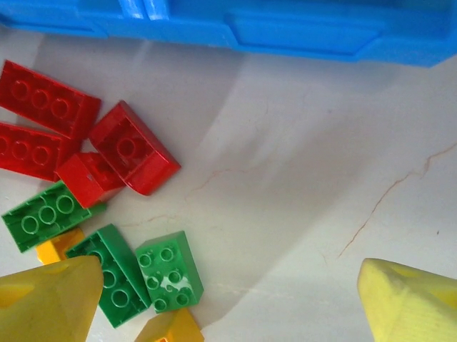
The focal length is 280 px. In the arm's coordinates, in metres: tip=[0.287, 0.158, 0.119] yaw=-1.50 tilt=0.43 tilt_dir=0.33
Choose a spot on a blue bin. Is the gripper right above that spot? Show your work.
Blue bin: at (413, 32)
Going straight down, the gripper lands at: (247, 211)
Gap right in the image ~ 0.076 m
Gap up in the image ~ 0.096 m
Image right, in the arm's axes = (cos(yaw), sin(yaw)) = (cos(-1.50), sin(-1.50)) = (0.071, -0.997)
Image up, in the arm's axes = (-sin(yaw), cos(yaw)) = (0.997, 0.071)
Move = gap right * image right + gap up * image up = 0.076 * (0.071, -0.997) + 0.096 * (0.997, 0.071) = (0.101, -0.069) m
Target = tip + move = (0.287, 0.158) + (0.101, -0.069) = (0.388, 0.089) m
Length of the move = sqrt(0.101**2 + (-0.069)**2) = 0.122 m
Lined up (within 0.02 m)? 0.122 >= 0.02, so no
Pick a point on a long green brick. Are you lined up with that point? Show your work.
Long green brick: at (124, 298)
Going straight down, the gripper lands at: (247, 211)
Gap right in the image ~ -0.084 m
Gap up in the image ~ -0.061 m
Image right, in the arm's axes = (cos(yaw), sin(yaw)) = (cos(-1.50), sin(-1.50)) = (0.071, -0.997)
Image up, in the arm's axes = (-sin(yaw), cos(yaw)) = (0.997, 0.071)
Move = gap right * image right + gap up * image up = -0.084 * (0.071, -0.997) + (-0.061) * (0.997, 0.071) = (-0.067, 0.079) m
Target = tip + move = (0.287, 0.158) + (-0.067, 0.079) = (0.220, 0.237) m
Length of the move = sqrt((-0.067)**2 + 0.079**2) = 0.104 m
Lined up (within 0.02 m)? 0.104 >= 0.02, so no
